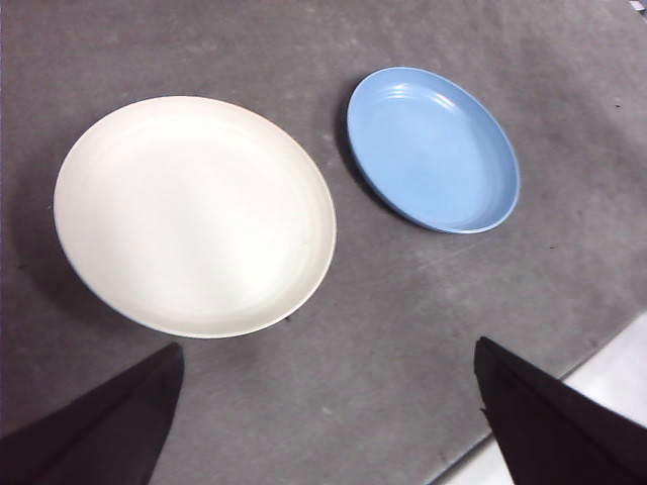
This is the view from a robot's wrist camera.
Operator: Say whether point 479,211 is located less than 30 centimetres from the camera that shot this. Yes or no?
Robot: no
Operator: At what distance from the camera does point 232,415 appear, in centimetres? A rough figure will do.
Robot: 31
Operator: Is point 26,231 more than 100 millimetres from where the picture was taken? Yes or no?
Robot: yes
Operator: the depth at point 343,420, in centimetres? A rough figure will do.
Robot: 34
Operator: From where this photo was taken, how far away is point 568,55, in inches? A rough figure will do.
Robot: 27
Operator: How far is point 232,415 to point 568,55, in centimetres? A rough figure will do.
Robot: 70
